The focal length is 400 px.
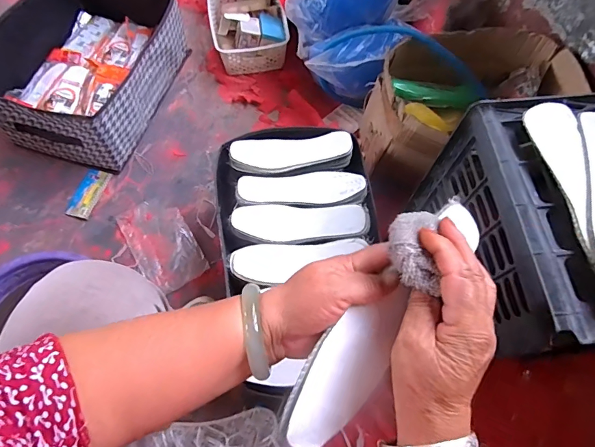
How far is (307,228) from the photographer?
0.70m

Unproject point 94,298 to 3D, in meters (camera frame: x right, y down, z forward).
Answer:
(-0.176, 0.065, 0.346)

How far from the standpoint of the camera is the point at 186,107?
1028 millimetres

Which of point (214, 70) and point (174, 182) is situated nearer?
point (174, 182)

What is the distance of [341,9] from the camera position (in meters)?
0.85

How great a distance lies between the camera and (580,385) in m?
0.73

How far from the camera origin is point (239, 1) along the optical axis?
3.738ft

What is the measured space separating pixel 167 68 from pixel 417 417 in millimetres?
982

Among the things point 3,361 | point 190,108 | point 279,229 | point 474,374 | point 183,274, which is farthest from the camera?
point 190,108

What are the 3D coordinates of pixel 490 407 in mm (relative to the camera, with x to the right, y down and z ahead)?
(367, 350, 752)

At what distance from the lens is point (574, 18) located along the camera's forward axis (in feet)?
2.57

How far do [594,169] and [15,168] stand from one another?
1.11 metres

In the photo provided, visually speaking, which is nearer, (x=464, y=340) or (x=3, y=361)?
(x=464, y=340)

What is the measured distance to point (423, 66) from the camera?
813 mm

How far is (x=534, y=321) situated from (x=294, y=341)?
0.820 feet

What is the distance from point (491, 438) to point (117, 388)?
2.370 feet

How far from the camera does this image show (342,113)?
103.6 centimetres

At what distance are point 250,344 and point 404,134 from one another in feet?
1.81

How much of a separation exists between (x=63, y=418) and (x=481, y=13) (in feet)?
3.86

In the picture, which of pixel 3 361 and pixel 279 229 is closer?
pixel 3 361

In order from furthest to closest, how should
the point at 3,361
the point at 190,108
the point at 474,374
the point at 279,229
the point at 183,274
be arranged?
the point at 190,108, the point at 183,274, the point at 279,229, the point at 3,361, the point at 474,374

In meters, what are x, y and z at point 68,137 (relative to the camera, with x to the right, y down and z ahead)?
(-0.487, -0.183, 0.847)

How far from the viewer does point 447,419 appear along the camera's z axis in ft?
0.83
